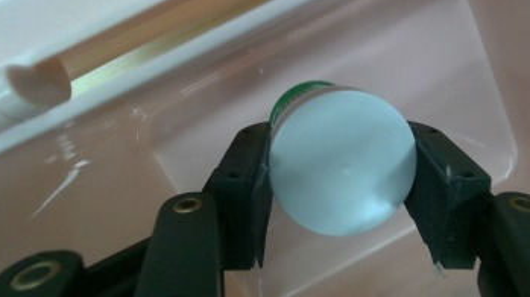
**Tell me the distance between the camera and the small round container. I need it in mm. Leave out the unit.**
87

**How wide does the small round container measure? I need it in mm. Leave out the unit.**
39

